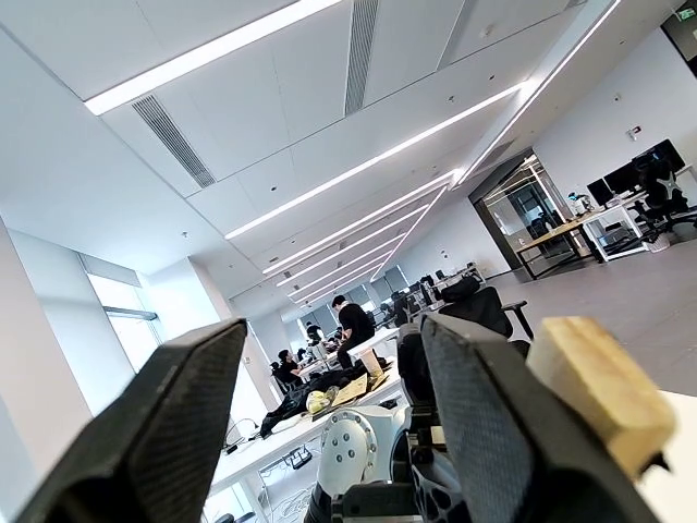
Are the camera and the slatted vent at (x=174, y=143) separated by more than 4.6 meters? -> no
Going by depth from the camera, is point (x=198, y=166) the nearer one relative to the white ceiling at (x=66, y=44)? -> no
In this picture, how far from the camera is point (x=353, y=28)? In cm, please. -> 192 centimeters
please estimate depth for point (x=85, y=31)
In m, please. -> 1.30 meters
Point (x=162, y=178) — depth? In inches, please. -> 89 inches
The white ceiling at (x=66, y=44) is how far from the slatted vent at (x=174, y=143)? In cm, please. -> 76 centimeters
